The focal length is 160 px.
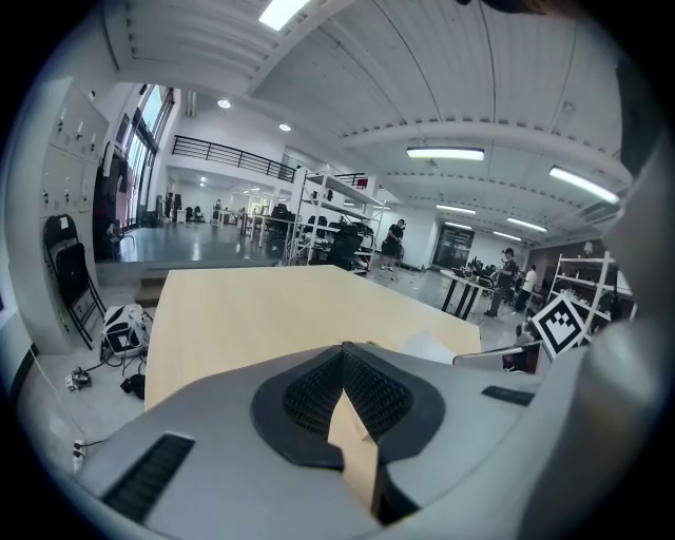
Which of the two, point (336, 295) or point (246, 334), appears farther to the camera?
point (336, 295)

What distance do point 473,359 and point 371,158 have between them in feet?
12.640

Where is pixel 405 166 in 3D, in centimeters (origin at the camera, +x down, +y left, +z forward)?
(-225.3, -145.9, 294.5)

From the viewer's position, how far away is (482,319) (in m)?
2.357

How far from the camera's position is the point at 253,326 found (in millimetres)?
355

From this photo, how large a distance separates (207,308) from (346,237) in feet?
7.228

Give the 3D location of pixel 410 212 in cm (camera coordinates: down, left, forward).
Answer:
(-192.8, -243.9, 491.2)

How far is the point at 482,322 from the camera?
7.263 ft

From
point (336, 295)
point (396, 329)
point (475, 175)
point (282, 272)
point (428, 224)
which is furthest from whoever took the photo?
point (428, 224)

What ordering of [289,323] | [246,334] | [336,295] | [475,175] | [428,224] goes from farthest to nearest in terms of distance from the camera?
[428,224], [475,175], [336,295], [289,323], [246,334]

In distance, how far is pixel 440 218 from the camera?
4.894m

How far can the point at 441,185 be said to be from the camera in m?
3.123

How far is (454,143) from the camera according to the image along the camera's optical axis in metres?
1.666

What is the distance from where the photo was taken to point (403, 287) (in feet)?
10.986

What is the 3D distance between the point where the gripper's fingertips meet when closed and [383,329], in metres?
0.409

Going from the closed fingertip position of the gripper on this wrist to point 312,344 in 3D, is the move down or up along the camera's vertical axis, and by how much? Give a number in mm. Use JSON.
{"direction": "down", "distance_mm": 122}

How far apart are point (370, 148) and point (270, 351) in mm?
3480

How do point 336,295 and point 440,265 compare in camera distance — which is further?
point 440,265

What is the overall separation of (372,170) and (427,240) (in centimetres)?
285.8

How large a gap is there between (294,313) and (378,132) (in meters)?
2.850

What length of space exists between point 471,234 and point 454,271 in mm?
3860

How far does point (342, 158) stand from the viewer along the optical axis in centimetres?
283.3

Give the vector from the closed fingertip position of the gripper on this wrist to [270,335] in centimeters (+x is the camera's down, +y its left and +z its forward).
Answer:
(10.3, 16.7, 23.1)

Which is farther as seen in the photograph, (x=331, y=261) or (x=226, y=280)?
(x=331, y=261)

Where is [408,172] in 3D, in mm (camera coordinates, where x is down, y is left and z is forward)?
(-2266, -1636, 3185)

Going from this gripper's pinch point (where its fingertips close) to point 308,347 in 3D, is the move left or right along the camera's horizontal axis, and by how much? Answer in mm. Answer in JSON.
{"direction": "left", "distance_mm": 76}

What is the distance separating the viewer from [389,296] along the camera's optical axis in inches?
30.00
